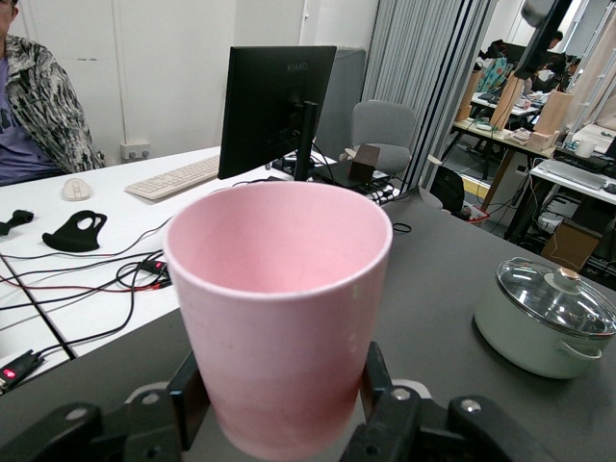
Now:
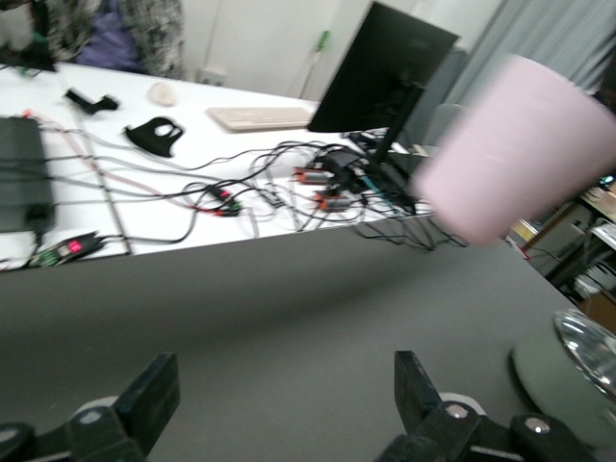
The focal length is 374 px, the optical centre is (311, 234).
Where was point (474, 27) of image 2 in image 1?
[363, 26]
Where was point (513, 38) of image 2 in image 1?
[399, 30]
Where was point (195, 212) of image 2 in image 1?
[133, 292]
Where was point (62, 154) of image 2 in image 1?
out of view
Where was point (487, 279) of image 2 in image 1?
[437, 255]
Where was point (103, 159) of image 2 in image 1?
[26, 274]
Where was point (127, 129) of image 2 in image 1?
[45, 237]
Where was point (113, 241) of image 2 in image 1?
[51, 352]
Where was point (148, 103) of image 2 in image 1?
[64, 203]
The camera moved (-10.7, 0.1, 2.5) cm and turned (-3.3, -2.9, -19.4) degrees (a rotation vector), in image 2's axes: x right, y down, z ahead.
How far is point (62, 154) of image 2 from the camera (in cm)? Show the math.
Match in image 1: out of view, so can't triangulate
Estimated depth ~ 72.5 cm
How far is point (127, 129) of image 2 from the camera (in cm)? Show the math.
Match in image 1: (45, 237)
Lens distortion: small
With the camera's turn undone = (45, 237) rotated by (3.3, 2.9, 19.4) degrees = (87, 133)
Disparity in x = 87 - 127 = -40 px
Pixels from centre = 87 - 311 = -224 px
Depth = (focal length * move right - pixels from centre * move ahead) / disparity = (374 * (-10.7) - (-224) * 2.5) / (-40) = (-4001.8 - (-560)) / (-40) = -3441.8 / (-40) = 86.0 cm
